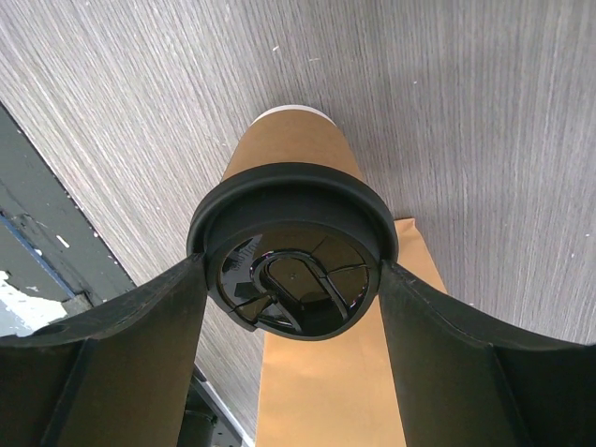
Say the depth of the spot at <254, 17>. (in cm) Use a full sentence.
In camera coordinates, the spot at <254, 17> has a depth of 19.9 cm.
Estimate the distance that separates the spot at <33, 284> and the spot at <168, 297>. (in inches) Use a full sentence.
The segment joining the spot at <33, 284> and the spot at <168, 297> has a length of 11.6 in.
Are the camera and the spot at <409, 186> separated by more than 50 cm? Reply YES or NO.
NO
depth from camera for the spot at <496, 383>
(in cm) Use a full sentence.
Seen from the camera, the spot at <496, 383> lies at a depth of 6.0 cm.
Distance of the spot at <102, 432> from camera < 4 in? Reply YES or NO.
YES
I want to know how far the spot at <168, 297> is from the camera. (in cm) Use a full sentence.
Looking through the camera, the spot at <168, 297> is about 10.2 cm away.
